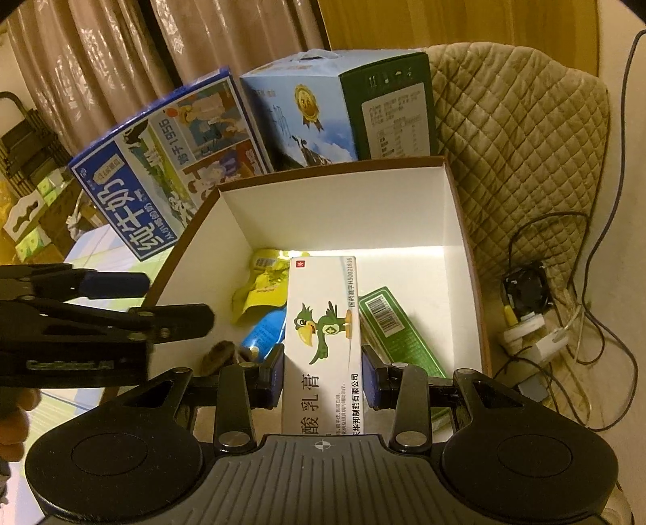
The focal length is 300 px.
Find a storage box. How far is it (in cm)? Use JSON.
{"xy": [153, 170], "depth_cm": 37.5}
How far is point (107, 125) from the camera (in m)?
1.216
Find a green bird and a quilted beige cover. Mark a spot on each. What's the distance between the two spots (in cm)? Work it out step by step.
Green bird: at (330, 325), depth ≈ 13.8 cm
Quilted beige cover: at (521, 121), depth ≈ 35.8 cm
Gap across the image ≈ 41.9 cm
Depth gap = 35.8 − 13.8 = 22.0 cm
Straight-line distance = √(gap across the image² + depth gap²) = √(41.9² + 22.0²) = 47.3 cm
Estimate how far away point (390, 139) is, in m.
0.291
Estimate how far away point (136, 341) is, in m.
0.102
